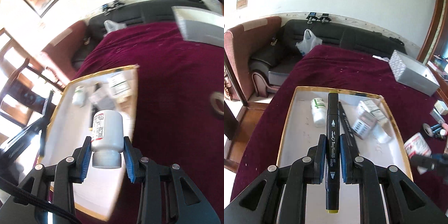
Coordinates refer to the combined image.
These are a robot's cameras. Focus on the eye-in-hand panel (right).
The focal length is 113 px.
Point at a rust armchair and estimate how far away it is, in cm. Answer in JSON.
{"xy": [245, 46], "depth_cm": 72.1}
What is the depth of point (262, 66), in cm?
91.9
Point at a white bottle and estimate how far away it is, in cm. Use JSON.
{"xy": [319, 112], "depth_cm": 21.9}
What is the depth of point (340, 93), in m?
0.272
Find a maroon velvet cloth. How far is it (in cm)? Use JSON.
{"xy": [349, 68], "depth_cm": 44.1}
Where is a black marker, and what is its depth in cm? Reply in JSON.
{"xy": [332, 132], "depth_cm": 11.1}
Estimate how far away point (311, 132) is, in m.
0.219
